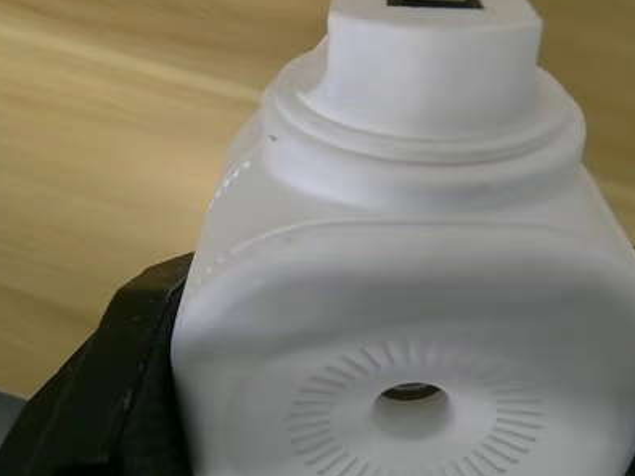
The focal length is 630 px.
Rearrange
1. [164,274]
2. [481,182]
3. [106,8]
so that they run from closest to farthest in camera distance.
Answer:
1. [481,182]
2. [164,274]
3. [106,8]

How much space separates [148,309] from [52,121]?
0.320ft

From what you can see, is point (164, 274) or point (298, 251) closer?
point (298, 251)

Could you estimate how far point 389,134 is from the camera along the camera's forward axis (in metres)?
0.062

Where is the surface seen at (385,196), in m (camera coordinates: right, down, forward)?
(0.007, -0.004, 0.062)

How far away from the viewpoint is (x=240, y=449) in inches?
2.96

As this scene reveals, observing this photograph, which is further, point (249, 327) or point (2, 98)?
point (2, 98)

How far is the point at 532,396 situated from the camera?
0.071 metres

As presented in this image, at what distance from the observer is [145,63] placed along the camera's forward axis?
14.2cm

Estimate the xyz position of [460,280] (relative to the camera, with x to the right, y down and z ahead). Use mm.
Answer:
(14, 4, 61)

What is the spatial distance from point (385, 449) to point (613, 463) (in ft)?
0.093

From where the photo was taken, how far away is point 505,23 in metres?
0.058

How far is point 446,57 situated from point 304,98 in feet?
0.056

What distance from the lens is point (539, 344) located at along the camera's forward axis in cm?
6.6

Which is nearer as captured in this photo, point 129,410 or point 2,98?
point 129,410

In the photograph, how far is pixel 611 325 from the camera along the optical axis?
64mm

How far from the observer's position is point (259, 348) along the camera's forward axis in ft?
0.214

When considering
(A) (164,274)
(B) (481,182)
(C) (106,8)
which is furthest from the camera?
(C) (106,8)

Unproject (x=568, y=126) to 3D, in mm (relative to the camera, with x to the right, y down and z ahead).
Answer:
(28, -12, 66)

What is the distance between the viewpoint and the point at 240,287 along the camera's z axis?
0.062 m

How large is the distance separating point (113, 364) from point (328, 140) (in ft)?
0.107

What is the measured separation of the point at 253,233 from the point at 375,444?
1.26 inches
